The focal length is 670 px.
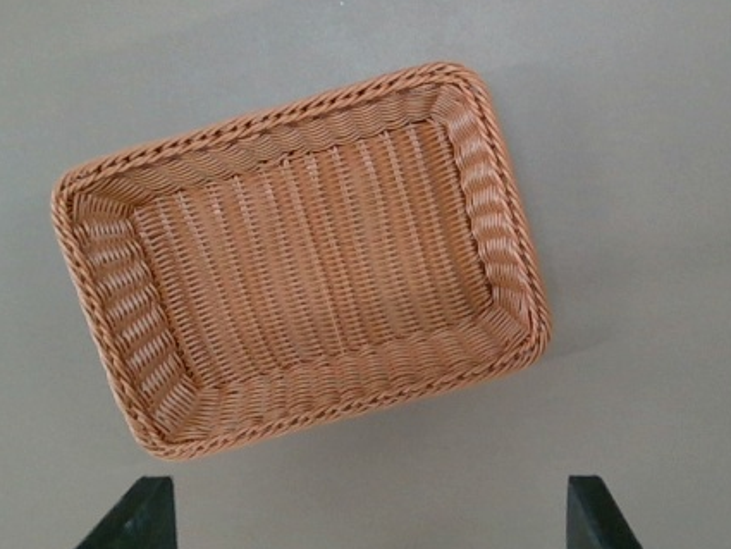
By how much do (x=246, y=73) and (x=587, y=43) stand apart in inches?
11.00

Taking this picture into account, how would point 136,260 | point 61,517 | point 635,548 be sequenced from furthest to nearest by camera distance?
point 61,517 > point 136,260 > point 635,548

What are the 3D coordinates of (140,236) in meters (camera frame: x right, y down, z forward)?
(-0.187, -0.032, 0.571)

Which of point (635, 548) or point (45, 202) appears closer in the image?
point (635, 548)

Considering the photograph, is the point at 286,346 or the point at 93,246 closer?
the point at 93,246

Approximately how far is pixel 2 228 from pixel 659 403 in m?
0.585

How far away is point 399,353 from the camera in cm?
56.1

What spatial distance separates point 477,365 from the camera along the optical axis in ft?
1.706

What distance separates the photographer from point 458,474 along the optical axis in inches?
23.48

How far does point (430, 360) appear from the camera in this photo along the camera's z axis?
541 millimetres

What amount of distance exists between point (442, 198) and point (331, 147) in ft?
0.332

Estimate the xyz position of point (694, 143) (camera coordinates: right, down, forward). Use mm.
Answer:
(274, -109, 530)

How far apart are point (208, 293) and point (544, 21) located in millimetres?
358

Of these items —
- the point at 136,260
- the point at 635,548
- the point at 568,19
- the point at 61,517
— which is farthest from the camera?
the point at 61,517

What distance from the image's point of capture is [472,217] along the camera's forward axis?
547mm

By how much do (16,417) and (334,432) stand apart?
280 mm

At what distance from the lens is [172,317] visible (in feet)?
1.909

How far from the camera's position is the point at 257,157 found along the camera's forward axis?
0.533m

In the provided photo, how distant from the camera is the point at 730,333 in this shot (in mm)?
557

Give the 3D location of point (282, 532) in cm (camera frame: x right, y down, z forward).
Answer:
(-7.3, 23.1, 61.7)

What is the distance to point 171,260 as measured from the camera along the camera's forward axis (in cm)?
57.3

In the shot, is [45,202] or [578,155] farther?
[45,202]

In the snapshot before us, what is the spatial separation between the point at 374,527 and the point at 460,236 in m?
0.274
